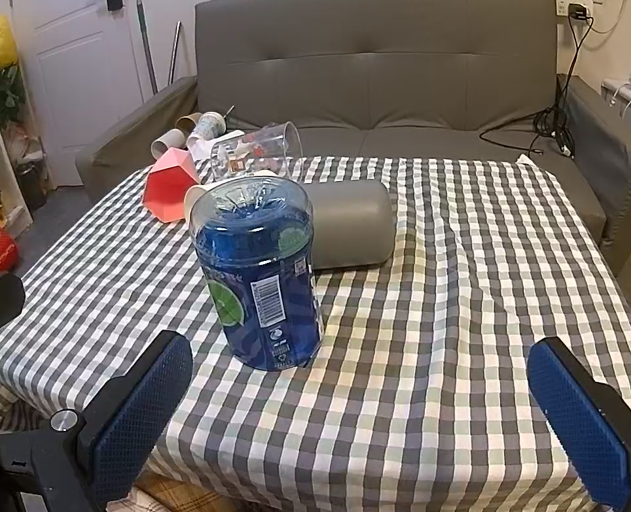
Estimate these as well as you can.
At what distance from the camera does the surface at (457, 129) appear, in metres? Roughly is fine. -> Approx. 1.08 metres.
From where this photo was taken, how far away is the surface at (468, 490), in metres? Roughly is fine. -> Approx. 0.18 metres.
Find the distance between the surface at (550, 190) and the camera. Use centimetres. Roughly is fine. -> Approx. 40 centimetres.
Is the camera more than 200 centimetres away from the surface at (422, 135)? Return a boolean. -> False
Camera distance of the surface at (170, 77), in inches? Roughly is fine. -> Approx. 51 inches.
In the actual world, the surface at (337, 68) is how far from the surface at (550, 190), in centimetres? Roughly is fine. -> Approx. 90 centimetres.
